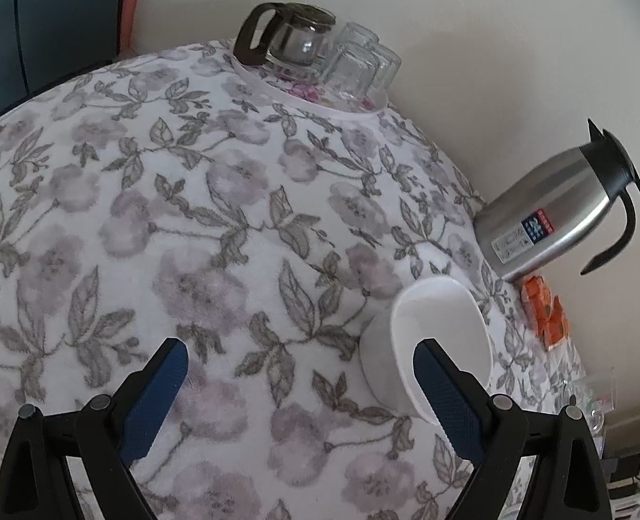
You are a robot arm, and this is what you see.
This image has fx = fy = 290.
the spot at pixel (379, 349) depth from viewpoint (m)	0.193
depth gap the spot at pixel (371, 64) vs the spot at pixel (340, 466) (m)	0.139
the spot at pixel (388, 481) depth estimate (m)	0.188
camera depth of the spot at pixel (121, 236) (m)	0.188
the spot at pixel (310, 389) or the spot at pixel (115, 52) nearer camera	spot at pixel (310, 389)
